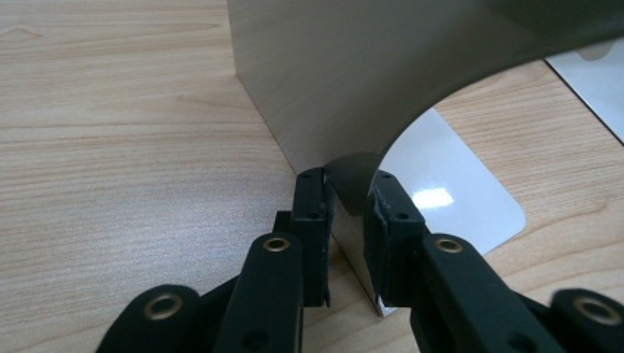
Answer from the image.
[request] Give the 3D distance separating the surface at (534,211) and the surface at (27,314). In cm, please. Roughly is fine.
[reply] ~20 cm
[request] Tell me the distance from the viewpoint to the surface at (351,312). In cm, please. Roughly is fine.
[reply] ~11 cm
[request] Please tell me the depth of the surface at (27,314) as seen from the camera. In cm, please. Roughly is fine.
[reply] ~10 cm
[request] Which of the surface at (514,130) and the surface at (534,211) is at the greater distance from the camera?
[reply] the surface at (514,130)
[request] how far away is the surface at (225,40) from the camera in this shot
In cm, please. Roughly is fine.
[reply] ~18 cm
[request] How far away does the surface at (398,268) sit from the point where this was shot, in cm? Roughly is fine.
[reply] ~8 cm
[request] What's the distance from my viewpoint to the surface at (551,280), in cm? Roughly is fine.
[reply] ~13 cm
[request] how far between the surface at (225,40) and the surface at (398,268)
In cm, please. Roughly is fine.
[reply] ~16 cm
